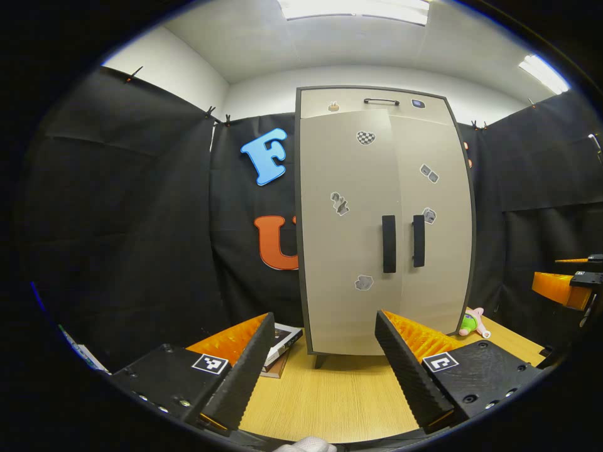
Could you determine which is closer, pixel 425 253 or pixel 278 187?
pixel 425 253

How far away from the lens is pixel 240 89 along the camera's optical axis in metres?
1.468

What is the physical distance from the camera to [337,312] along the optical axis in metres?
0.460

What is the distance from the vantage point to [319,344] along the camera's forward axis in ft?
1.593

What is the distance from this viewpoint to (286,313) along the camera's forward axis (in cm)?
99.7

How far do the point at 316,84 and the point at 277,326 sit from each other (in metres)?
2.012

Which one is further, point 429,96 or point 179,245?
point 179,245

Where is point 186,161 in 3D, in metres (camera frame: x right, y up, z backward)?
(-0.592, 0.365, -0.845)

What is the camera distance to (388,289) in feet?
1.362

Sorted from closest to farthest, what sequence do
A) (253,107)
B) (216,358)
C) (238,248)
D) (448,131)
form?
(216,358)
(448,131)
(238,248)
(253,107)

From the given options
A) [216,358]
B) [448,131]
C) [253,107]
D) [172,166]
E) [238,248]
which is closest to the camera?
[216,358]

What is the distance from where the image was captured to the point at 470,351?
1.96 inches

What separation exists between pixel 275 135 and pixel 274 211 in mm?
492

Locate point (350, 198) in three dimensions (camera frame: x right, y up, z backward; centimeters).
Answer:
(10.9, 7.2, -44.0)

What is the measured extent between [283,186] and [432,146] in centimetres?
76.8

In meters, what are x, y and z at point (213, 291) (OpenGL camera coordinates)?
(-0.476, -0.384, -0.939)

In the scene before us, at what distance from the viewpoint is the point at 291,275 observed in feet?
3.272

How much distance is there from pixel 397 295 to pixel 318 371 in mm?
421

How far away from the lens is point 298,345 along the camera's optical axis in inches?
27.21

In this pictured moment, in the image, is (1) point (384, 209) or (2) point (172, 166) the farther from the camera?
(2) point (172, 166)

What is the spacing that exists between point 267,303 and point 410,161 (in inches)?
39.17

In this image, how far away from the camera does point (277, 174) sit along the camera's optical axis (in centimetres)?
104.7

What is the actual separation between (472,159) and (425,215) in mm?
918
